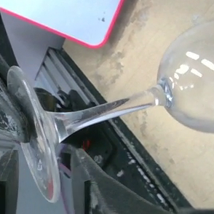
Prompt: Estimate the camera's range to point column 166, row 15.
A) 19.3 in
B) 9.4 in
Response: A) 19.3 in

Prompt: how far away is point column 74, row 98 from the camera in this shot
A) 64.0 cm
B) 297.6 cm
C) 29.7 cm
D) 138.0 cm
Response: A) 64.0 cm

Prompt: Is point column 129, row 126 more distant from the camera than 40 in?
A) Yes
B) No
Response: B) No

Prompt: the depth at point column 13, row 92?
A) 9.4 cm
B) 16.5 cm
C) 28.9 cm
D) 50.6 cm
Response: B) 16.5 cm

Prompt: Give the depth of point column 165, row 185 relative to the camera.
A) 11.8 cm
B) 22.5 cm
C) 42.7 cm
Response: C) 42.7 cm

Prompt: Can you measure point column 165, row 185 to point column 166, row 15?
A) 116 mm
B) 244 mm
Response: B) 244 mm

